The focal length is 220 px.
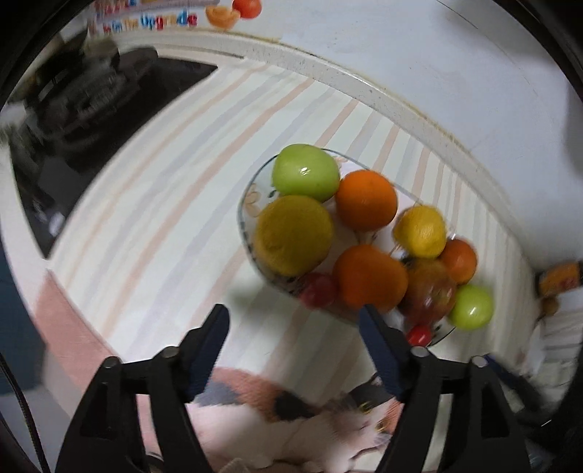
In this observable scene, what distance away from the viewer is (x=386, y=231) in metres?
0.235

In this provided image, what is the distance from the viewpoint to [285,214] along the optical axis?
6.10 inches

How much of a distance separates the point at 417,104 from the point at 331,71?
14.5 cm

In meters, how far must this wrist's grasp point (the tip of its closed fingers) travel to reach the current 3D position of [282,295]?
0.077

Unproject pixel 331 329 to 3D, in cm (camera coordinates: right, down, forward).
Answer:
(3.7, 8.0, 20.5)

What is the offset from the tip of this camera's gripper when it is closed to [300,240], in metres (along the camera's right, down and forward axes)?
(0.005, -0.040, 0.025)

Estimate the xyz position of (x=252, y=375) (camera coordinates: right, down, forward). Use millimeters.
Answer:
(-38, 119, 181)

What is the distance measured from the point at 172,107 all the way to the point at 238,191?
0.608ft

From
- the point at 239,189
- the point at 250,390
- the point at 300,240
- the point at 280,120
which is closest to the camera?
the point at 300,240

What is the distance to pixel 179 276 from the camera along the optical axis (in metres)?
0.193

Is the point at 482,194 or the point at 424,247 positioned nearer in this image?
the point at 424,247

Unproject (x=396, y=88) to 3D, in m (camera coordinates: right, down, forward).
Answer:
(0.159, -0.245, 0.253)

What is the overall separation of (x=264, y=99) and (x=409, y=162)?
23.1 cm

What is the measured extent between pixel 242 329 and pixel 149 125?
0.289 m

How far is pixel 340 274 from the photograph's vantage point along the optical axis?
6.63 inches

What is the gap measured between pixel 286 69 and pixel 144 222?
13.12 inches

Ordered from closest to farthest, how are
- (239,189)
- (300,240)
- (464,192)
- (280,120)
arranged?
(300,240) → (239,189) → (280,120) → (464,192)

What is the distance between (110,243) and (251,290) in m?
0.168

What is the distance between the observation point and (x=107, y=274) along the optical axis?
177mm

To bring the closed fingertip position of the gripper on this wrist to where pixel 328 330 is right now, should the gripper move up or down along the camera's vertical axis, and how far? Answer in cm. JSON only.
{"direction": "down", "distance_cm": 4.6}

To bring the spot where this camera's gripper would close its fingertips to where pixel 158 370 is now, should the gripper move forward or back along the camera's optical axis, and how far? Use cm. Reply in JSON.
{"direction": "back", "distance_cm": 7.2}

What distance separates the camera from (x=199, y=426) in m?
0.155

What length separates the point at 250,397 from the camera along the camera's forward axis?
17.5 centimetres

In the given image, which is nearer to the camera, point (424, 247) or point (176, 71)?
point (424, 247)

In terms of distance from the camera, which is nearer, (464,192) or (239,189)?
(239,189)

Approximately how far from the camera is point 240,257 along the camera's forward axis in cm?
20.8

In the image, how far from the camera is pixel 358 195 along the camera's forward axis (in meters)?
0.187
